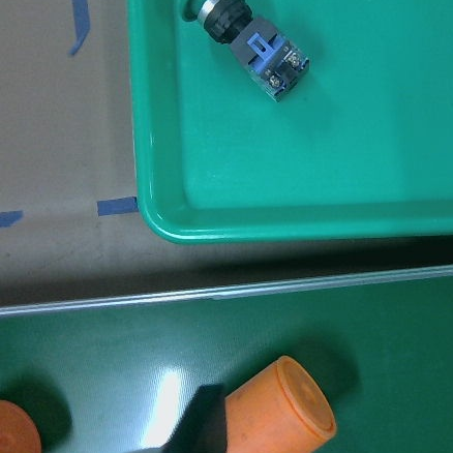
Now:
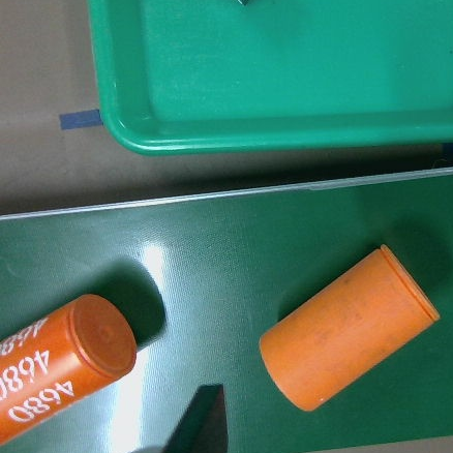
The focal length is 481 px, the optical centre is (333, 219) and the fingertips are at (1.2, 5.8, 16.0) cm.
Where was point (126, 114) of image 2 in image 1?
[161, 204]
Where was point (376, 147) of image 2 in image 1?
[402, 236]
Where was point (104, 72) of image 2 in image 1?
[143, 164]
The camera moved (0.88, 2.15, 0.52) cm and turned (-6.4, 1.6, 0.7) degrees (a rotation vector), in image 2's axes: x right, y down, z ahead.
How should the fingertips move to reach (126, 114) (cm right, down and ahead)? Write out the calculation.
Same point in image 1: (161, 204)
Lens distortion: small
Without the rotation = (161, 204) rotated by (6.4, -1.6, -0.7) degrees = (143, 152)
Parallax in y = 152 - 114 = 38 px
Pixels from centre = 152 - 219 = -67 px
Depth = (focal length * move down - pixels from centre * move ahead) / parallax = (481 * 2.15 - (-67) * 0.52) / 38 = (1034.15 - (-34.84)) / 38 = 1068.99 / 38 = 28.1 cm
Right of the camera = (x - centre x) * depth / focal length = (126 - 333) * 28.1 / 481 = -12.1 cm
Down from the camera = (y - centre y) * depth / focal length = (114 - 219) * 28.1 / 481 = -6.1 cm
Offset = (right, down, depth) - fingertips = (-12.1, -6.1, 28.1) - (1.2, 5.8, 16.0) = (-13.3, -11.9, 12.1) cm
If I closed now, would that point be between the fingertips? no
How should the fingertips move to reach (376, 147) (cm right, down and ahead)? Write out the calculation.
Same point in image 1: (402, 236)
Lens distortion: small
Without the rotation = (402, 236) rotated by (6.4, -1.6, -0.7) degrees = (388, 181)
Parallax in y = 181 - 147 = 34 px
Pixels from centre = 181 - 219 = -38 px
Depth = (focal length * move down - pixels from centre * move ahead) / parallax = (481 * 2.15 - (-38) * 0.52) / 34 = (1034.15 - (-19.76)) / 34 = 1053.91 / 34 = 31.0 cm
Right of the camera = (x - centre x) * depth / focal length = (376 - 333) * 31.0 / 481 = 2.8 cm
Down from the camera = (y - centre y) * depth / focal length = (147 - 219) * 31.0 / 481 = -4.6 cm
Offset = (right, down, depth) - fingertips = (2.8, -4.6, 31.0) - (1.2, 5.8, 16.0) = (1.6, -10.4, 15.0) cm
If I closed now, would that point be between the fingertips? no
